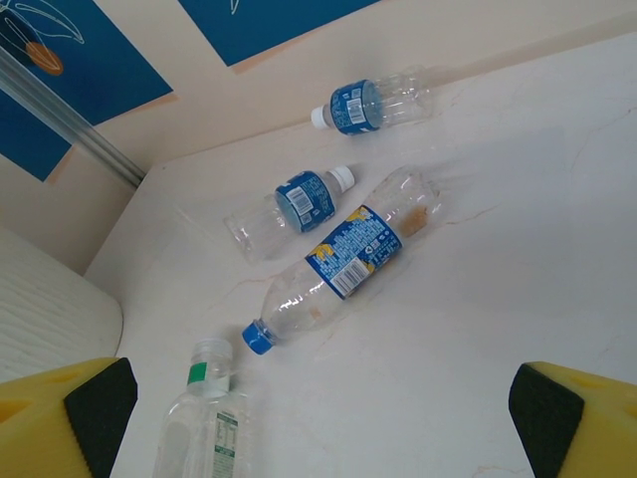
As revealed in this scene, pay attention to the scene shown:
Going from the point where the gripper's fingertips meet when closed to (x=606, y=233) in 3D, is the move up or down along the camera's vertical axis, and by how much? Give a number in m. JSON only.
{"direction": "up", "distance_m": 0.038}

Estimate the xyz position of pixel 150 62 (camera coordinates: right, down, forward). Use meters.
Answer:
(-0.260, -0.277, 0.607)

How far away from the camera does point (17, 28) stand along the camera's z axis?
616 millimetres

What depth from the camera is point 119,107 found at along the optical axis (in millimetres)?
711

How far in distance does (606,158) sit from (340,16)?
0.33 meters

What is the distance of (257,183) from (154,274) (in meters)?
0.21

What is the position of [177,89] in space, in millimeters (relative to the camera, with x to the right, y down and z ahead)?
(-229, -247, 642)

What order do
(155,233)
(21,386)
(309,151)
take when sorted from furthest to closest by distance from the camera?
(155,233)
(309,151)
(21,386)

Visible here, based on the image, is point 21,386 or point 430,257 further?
point 430,257

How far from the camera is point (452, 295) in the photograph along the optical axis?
33.9 centimetres

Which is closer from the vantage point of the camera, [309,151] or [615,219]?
[615,219]

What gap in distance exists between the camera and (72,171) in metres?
0.77

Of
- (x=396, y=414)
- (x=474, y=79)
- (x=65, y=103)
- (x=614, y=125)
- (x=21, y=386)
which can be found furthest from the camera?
(x=65, y=103)

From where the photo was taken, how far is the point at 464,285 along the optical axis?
1.110 ft

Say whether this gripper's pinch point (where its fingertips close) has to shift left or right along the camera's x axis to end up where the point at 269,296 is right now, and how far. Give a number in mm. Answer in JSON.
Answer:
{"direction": "left", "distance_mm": 46}

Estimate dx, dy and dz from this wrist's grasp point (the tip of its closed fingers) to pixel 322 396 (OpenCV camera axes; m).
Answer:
(0.004, 0.105, 0.250)

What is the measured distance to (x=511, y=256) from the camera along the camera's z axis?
332 mm

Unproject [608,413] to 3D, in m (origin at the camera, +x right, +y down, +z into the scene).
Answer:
(0.050, 0.030, 0.066)

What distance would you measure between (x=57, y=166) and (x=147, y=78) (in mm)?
281

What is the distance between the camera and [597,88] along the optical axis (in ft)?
1.27

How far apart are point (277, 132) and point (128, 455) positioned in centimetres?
49.3

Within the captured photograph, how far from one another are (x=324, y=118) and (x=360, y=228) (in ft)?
0.77

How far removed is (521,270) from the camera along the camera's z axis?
32.1 centimetres

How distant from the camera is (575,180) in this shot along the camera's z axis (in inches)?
13.47

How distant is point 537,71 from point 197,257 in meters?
0.49

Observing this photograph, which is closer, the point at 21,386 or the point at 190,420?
the point at 21,386

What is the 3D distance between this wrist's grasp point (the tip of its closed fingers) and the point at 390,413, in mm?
244
